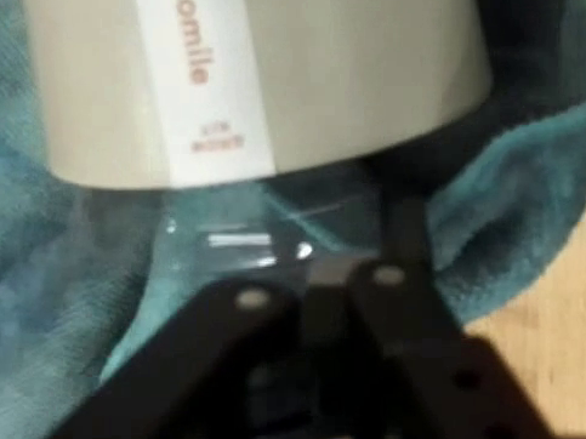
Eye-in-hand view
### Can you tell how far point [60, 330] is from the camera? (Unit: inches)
10.7 inches

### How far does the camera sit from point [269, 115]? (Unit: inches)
6.2 inches

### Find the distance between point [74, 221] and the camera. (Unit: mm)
289 millimeters

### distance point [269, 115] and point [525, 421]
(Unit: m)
0.082 meters

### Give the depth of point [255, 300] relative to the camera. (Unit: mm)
118 millimeters

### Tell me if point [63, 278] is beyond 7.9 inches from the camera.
yes

